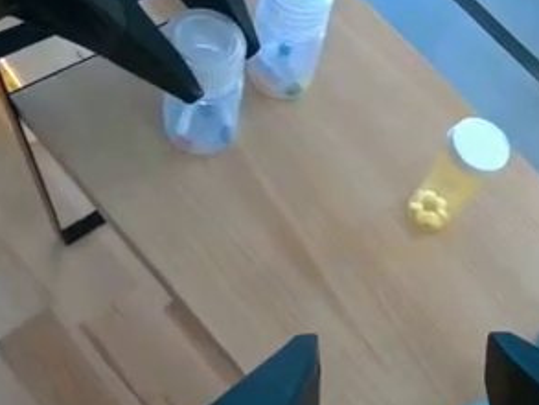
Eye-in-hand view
**Should a gripper that must stay clear of the yellow bottle at <477, 155> avoid moving left from the ribbed white cap at <206, 35>, as seen by the camera?**
No.

**Cutting the photo along a vertical line between the ribbed white cap at <206, 35> and the yellow bottle at <477, 155>, which half, left or right, would the yellow bottle at <477, 155> end up in?**
Right.

